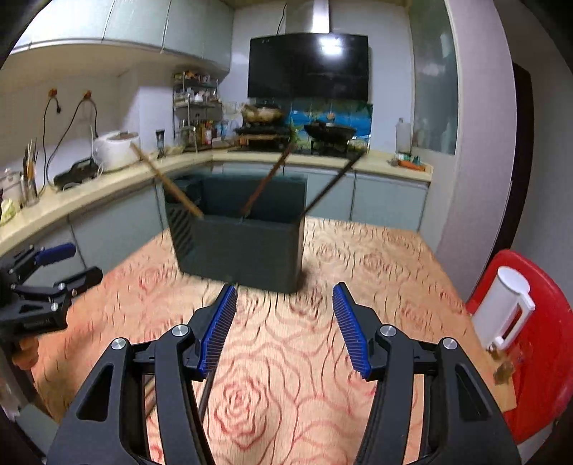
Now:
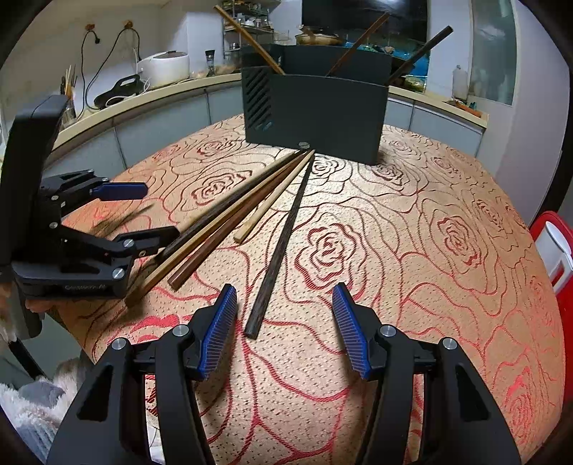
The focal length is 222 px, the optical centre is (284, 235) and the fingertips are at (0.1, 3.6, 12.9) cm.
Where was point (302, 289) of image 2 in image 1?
[219, 433]
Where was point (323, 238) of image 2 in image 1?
[234, 393]
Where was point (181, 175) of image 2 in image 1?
[127, 316]
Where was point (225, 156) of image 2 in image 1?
[162, 295]
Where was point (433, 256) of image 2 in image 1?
[332, 396]
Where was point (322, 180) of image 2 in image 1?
[240, 326]
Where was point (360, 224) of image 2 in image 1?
[266, 375]
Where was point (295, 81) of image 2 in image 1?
[211, 225]
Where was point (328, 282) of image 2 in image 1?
[236, 429]
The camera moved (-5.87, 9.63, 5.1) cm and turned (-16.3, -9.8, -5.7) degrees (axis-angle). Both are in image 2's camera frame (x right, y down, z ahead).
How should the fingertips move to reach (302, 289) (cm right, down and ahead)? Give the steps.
In image 1: (219, 433)
Lens distortion: too large to triangulate
Depth ≈ 13.7 cm
Right of the camera ≈ 1.1 cm
Down from the camera ≈ 3.5 cm
Offset = (right, down, depth) - fingertips = (1.1, 3.5, 13.7) - (0.1, 3.6, 12.9) = (1.0, -0.1, 0.8) cm
Between the fingers? maybe
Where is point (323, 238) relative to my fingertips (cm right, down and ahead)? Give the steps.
In image 1: (234, 393)
Lens distortion: too large to triangulate
Depth ≈ 17.1 cm
Right of the camera = (x - centre x) * depth / focal length = (323 - 284) * 17.1 / 222 = 3.0 cm
Down from the camera = (y - centre y) * depth / focal length = (238 - 235) * 17.1 / 222 = 0.2 cm
Offset = (right, down, depth) - fingertips = (3.0, 0.2, 17.1) - (0.1, 3.6, 12.9) = (2.9, -3.4, 4.2) cm
Between the fingers? no
